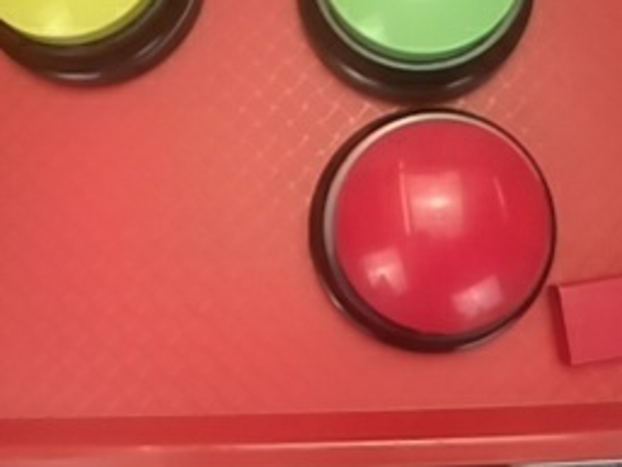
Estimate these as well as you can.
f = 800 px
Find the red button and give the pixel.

(436, 223)

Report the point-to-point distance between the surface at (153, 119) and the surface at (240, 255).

60 mm

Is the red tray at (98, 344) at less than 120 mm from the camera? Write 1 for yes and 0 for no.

0

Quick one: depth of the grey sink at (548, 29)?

The camera can't see the grey sink from here.

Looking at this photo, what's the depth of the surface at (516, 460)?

274 mm

